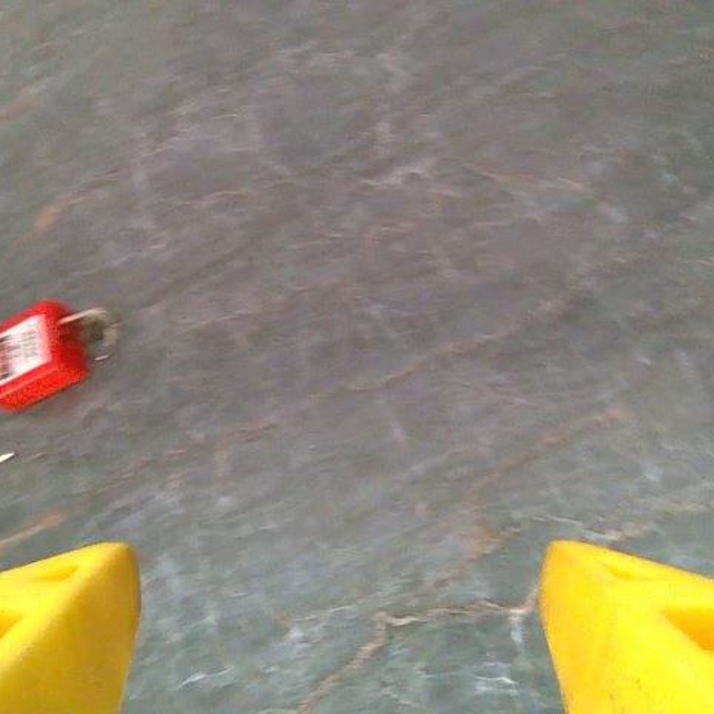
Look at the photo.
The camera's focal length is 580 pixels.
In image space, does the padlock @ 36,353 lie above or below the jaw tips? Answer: The padlock @ 36,353 appears above the jaw tips in the photo.
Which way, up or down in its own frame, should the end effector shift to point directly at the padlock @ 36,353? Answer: Move the gripper down.
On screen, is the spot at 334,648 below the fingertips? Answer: Yes.
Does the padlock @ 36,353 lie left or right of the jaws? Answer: I'm going with left.
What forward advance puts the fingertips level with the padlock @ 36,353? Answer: 17 cm.
